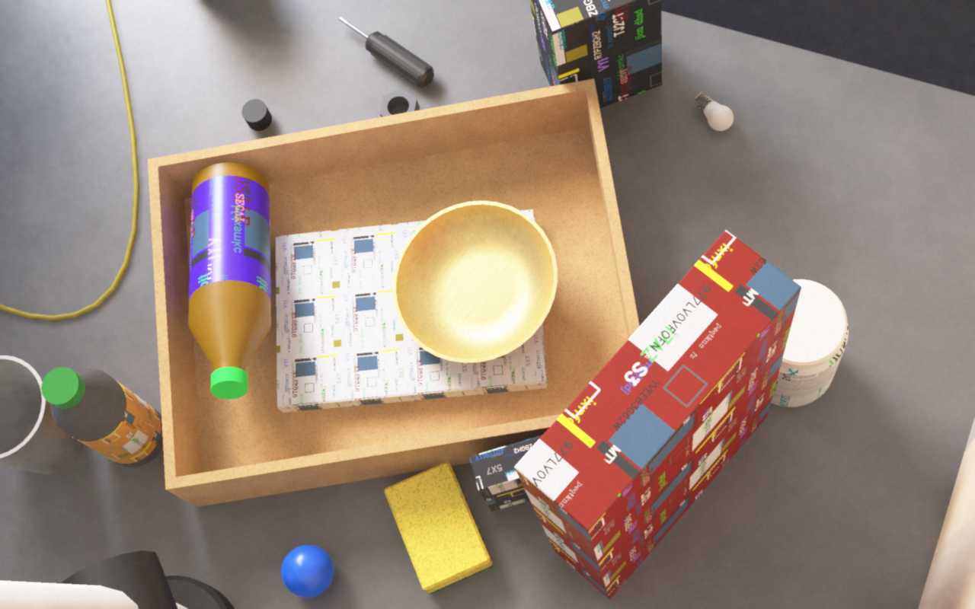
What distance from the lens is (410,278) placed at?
1196 mm

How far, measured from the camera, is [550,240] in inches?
48.28

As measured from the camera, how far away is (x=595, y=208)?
4.039 feet

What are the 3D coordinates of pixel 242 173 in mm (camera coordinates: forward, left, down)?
(1215, 216, -116)

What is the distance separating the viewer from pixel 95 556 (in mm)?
1185

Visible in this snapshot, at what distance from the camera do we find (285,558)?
1134 millimetres

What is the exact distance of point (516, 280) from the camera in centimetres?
118.5

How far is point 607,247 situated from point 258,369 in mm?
327

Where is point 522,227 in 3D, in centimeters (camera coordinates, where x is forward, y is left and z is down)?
(118.2, -3.0, -6.6)

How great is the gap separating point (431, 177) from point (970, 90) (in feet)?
2.832

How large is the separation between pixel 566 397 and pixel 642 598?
18.0 cm

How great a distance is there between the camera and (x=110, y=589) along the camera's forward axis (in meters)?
1.000

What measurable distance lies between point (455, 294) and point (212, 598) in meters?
0.325

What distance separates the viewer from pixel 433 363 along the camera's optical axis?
1.182 meters

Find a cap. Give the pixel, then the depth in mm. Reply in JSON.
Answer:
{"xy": [257, 115], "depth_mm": 1286}

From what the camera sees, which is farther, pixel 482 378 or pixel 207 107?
pixel 207 107

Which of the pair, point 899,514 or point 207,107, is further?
point 207,107

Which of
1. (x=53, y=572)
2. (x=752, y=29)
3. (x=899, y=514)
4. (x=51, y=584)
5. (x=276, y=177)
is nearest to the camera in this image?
(x=51, y=584)

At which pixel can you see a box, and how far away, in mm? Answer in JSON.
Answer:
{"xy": [663, 415], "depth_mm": 836}
